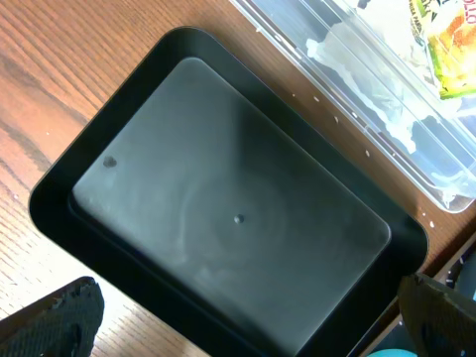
sideways + vertical offset from gripper axis to the snack wrapper near <456, 25>
Reply in plain English.
Relative to where the gripper currently aims, the snack wrapper near <456, 25> lies 15.7 cm right and 7.1 cm up.
In gripper-forward terms, how far away is the snack wrapper near <456, 25> from the tips? Reply in plain English.
The forward offset of the snack wrapper near <456, 25> from the gripper's fingertips along the tool axis is 19.6 cm.
